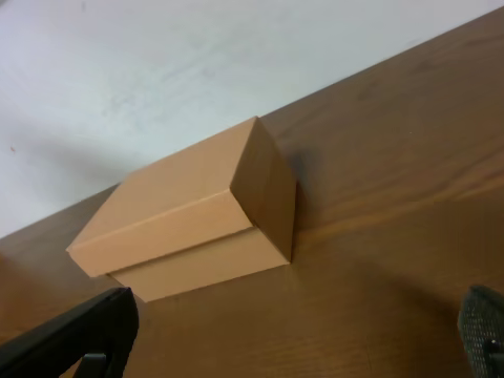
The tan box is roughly 152 millimeters across.
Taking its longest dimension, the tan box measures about 238 millimeters.
